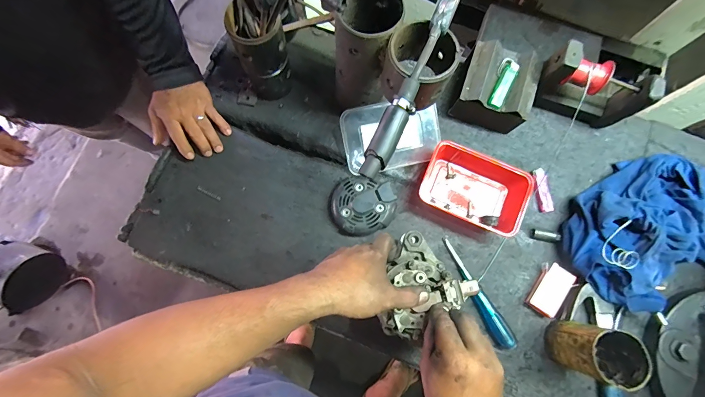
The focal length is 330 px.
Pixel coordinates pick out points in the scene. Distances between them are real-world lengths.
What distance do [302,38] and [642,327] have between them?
2.597 feet

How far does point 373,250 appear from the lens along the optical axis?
1.445 feet

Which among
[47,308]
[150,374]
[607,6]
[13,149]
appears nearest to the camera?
[150,374]

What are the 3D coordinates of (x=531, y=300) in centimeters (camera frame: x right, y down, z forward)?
(29.9, 17.0, 55.9)

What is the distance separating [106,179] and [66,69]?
882 mm

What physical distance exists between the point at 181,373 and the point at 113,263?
1.304 metres

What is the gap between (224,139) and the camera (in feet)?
2.036

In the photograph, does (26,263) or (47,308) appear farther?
(47,308)

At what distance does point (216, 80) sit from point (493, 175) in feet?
1.834

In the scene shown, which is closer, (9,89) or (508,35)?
(9,89)

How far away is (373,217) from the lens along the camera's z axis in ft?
1.878

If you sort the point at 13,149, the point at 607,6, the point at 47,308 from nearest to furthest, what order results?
the point at 13,149 < the point at 47,308 < the point at 607,6

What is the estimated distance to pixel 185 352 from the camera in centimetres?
31.5

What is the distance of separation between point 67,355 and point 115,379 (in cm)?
5.2

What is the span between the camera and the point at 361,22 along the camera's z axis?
48.4 cm

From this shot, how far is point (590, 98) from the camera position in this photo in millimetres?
602

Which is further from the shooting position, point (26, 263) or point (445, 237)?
point (26, 263)

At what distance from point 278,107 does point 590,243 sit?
590mm

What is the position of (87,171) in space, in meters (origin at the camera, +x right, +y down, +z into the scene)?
(-1.125, -0.115, 1.377)

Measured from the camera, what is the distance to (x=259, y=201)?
0.608 m

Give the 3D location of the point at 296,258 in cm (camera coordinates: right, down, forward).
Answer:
(-10.0, 10.5, 58.0)

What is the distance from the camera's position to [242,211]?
0.602 m

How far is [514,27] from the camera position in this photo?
853 mm
